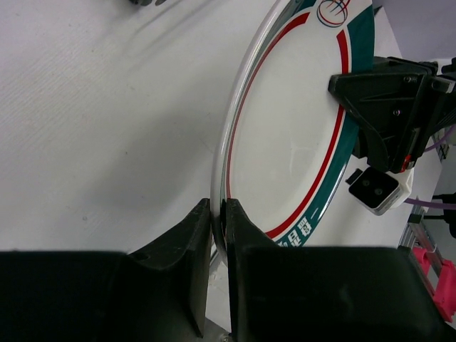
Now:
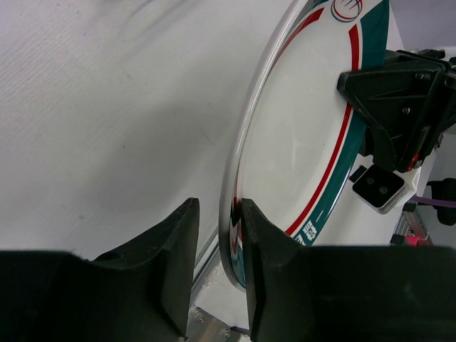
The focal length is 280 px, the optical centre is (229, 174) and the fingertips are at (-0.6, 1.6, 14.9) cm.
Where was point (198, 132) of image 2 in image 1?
[197, 140]
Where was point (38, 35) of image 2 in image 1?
[51, 52]
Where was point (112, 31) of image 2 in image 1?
[118, 48]
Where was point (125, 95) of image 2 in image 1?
[128, 106]
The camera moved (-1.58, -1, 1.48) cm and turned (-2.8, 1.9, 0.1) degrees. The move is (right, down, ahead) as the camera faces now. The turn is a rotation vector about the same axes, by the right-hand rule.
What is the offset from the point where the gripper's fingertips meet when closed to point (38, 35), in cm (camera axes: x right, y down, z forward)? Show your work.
In image 1: (51, 52)
Lens distortion: small
Corrected for the turn = (51, 52) rotated by (2.8, -1.9, -0.1) degrees = (33, 33)
Parallax in x = 33 - 38 = -5 px, too small to triangulate
Estimated depth ≈ 25.4 cm
Right of the camera ≈ -17.6 cm
Down from the camera ≈ -12.9 cm
From the fingertips = (right, down, depth) - fingertips = (-17.6, -12.9, 25.4) - (-0.6, 1.6, 14.9) = (-17.0, -14.5, 10.5) cm
Between the fingers? no
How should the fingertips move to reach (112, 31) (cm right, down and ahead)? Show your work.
In image 1: (118, 48)
Lens distortion: small
Corrected for the turn = (118, 48) rotated by (2.8, -1.9, -0.1) degrees = (104, 29)
Parallax in x = 104 - 112 = -8 px, too small to triangulate
Estimated depth ≈ 29.5 cm
Right of the camera ≈ -12.5 cm
Down from the camera ≈ -15.3 cm
From the fingertips = (right, down, depth) - fingertips = (-12.5, -15.3, 29.5) - (-0.6, 1.6, 14.9) = (-11.9, -16.9, 14.6) cm
Between the fingers? no
